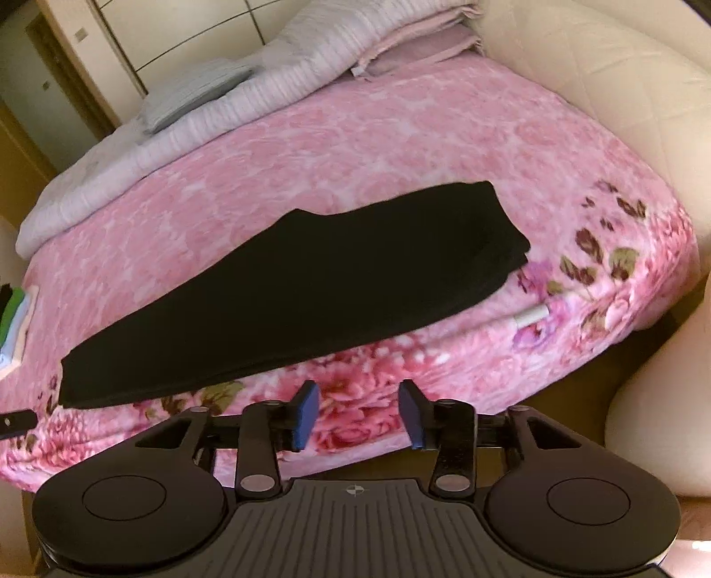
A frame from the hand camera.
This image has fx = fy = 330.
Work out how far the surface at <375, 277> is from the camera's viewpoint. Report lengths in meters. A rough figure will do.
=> Around 0.43 m.
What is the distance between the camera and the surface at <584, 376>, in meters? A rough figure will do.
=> Roughly 0.75 m from the viewpoint.
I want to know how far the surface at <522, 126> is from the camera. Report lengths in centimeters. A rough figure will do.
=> 57 cm, roughly.
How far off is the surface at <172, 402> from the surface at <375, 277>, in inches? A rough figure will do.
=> About 14 in.
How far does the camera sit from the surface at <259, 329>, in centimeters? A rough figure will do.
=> I'd say 44 cm.
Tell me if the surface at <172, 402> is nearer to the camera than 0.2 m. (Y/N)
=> N
